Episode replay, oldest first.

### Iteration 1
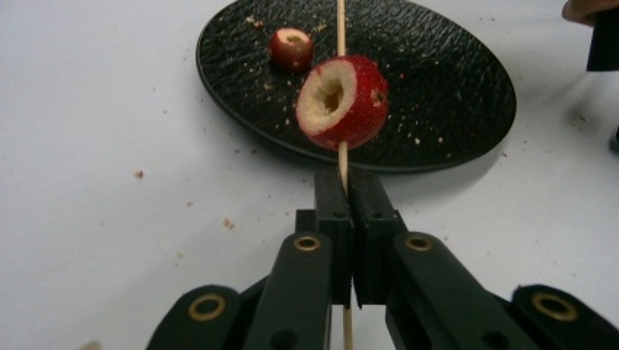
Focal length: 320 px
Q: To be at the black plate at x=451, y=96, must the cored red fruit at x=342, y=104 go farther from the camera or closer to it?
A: farther
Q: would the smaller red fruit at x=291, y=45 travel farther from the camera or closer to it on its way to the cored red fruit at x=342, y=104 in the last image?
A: closer

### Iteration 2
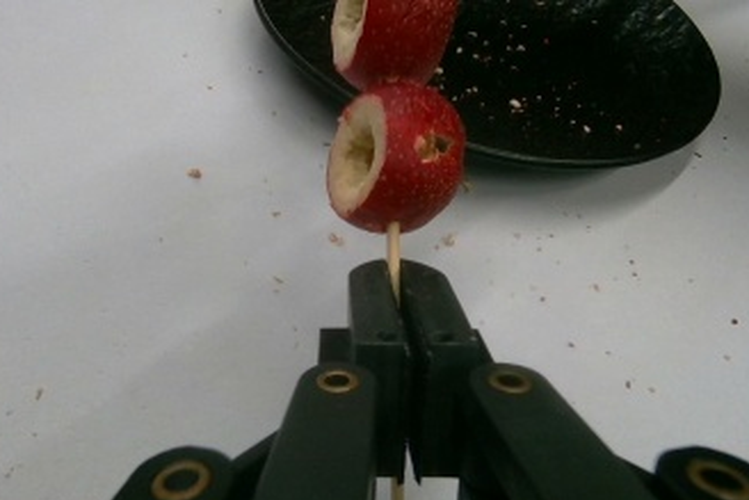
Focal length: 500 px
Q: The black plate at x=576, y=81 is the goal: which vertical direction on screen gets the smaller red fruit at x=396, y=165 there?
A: up
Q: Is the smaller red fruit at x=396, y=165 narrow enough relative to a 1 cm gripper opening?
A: no
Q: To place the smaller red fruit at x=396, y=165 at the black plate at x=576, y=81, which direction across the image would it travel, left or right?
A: right
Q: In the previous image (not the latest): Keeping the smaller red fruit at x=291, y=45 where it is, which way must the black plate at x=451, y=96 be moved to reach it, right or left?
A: left
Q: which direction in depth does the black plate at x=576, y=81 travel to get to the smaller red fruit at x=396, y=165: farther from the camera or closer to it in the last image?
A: closer
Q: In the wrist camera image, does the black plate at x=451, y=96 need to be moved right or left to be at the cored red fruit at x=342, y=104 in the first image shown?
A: left
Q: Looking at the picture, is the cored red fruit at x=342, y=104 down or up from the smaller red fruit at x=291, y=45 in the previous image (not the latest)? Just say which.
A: down
